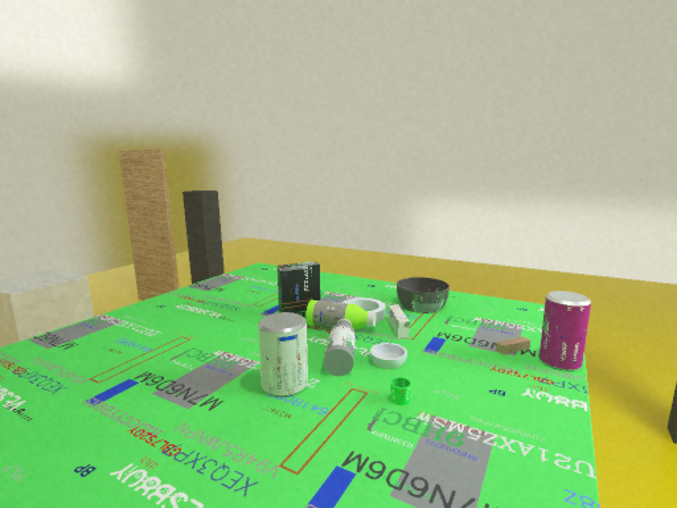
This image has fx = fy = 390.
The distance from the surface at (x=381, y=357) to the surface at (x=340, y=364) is 2.9 inches.
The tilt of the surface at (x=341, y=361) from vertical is 0 deg.
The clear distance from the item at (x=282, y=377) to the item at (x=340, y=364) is 1.2 inches.
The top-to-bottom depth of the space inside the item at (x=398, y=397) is 1.0 inches.
